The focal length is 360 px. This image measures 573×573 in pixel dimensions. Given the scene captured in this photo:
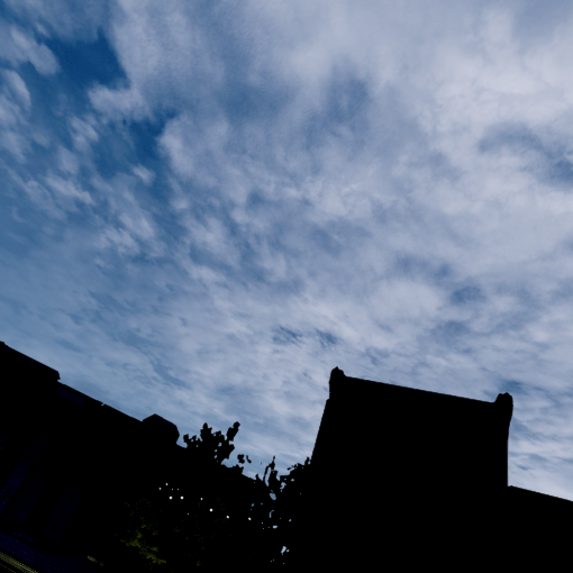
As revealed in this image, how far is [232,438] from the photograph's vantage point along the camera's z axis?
736cm

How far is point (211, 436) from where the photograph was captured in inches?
296

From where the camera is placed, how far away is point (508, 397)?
9451 millimetres

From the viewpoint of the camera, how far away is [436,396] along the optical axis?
35.1 ft

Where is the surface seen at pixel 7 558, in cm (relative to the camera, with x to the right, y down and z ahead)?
(-876, 861, 1159)

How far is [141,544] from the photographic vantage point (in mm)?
6706

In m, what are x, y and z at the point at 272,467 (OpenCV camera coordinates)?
(-0.32, 5.10, 9.98)

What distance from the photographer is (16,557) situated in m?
11.6

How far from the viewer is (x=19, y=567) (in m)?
11.3

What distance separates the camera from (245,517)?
6.48 m

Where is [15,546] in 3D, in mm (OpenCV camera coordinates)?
(-8781, 8486, 11963)

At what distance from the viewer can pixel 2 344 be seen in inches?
916
